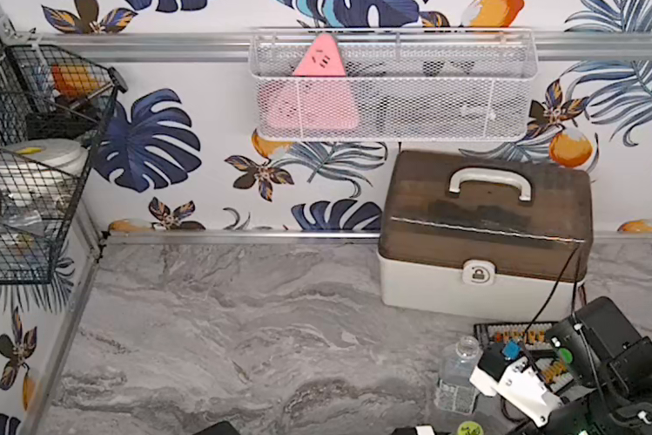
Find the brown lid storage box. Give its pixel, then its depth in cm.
(459, 234), 96.8 cm
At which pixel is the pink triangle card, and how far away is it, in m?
(319, 96), 0.920 m
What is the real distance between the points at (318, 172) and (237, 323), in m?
0.31
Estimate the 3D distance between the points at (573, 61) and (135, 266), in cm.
83.1
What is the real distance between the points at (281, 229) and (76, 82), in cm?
45.0
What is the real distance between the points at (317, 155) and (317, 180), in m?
0.06
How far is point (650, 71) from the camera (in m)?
1.01
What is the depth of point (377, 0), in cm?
91.7
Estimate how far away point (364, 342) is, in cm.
109.2
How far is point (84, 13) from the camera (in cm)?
93.2
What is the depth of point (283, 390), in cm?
103.2
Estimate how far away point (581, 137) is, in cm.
110.3
